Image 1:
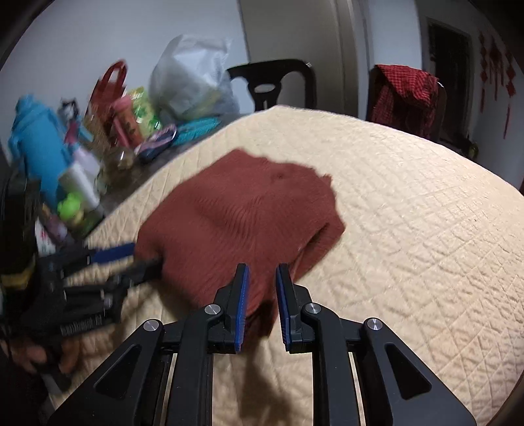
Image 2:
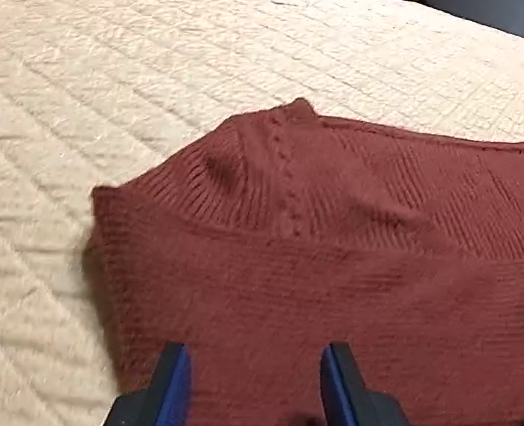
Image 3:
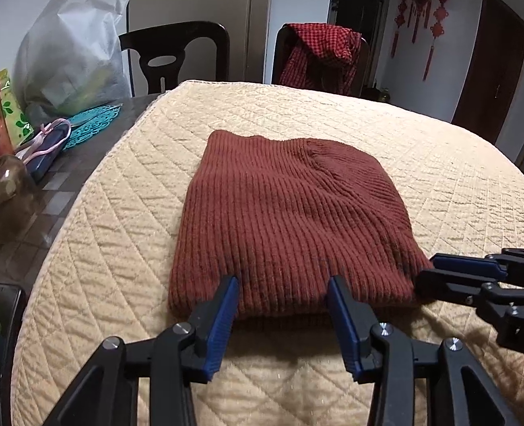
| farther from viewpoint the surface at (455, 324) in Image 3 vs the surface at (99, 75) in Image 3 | the surface at (99, 75) in Image 3 |
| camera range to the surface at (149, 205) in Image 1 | 281 mm |
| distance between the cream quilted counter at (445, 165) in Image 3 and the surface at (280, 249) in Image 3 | 356 mm |
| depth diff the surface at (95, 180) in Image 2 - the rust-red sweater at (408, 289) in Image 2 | 30 mm |
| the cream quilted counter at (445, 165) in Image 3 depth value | 315 mm |
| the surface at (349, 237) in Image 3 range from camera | 149 mm |
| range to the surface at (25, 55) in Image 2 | 286 mm |
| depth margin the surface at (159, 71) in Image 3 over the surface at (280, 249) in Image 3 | 464 mm |
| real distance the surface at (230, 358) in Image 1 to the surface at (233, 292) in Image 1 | 77 mm |
